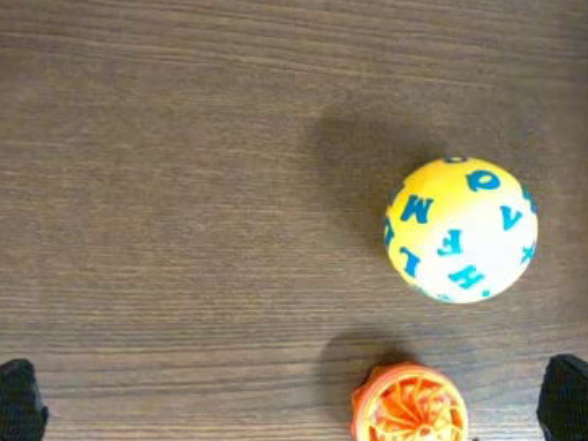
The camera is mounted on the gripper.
How far should the jaws open to grab the yellow ball, in mm? Tell me briefly.
Answer: From the image, the width of the yellow ball is estimated at 63 mm.
distance camera the yellow ball
(in mm) Tell me briefly.
Answer: The camera sees the yellow ball at a depth of 211 mm.
